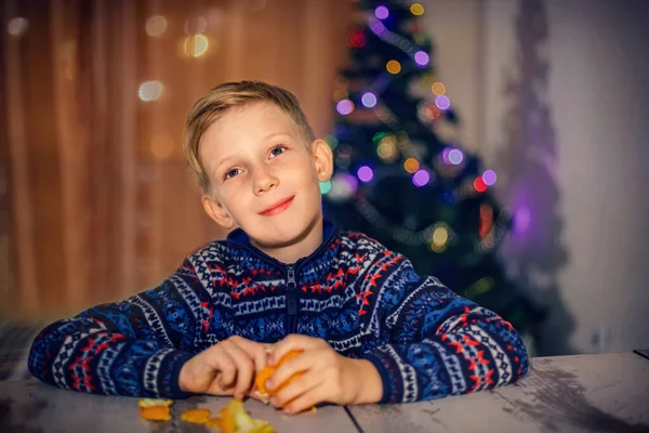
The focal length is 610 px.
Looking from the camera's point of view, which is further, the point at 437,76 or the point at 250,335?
the point at 437,76

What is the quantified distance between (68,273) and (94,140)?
2.41 feet

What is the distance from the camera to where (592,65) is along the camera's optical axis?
3.21 m

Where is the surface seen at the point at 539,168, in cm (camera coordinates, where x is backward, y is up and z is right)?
(-340, 27, 120)

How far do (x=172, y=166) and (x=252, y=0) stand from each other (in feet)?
3.35

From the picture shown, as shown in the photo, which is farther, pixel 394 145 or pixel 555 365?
pixel 394 145

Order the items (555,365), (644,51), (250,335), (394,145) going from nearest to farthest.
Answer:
(555,365), (250,335), (394,145), (644,51)

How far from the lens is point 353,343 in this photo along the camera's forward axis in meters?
1.26

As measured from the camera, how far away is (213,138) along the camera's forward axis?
1.28 metres

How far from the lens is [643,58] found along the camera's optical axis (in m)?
3.13

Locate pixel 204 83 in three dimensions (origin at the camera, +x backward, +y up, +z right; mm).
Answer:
(-3355, 731, -659)

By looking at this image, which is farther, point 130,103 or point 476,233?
point 130,103

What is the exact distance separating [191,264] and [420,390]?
2.03 ft

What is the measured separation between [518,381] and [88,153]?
2.82 metres

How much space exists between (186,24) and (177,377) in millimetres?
2781

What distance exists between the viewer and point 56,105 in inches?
126

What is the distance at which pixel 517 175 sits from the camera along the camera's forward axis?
3482 millimetres

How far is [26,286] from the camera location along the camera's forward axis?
10.7 feet

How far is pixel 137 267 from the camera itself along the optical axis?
3.36m

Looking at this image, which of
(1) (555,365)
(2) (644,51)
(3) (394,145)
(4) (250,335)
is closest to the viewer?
(1) (555,365)

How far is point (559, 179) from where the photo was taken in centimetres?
333

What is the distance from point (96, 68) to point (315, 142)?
2.24m

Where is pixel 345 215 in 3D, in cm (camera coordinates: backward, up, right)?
(-262, 0, 9)
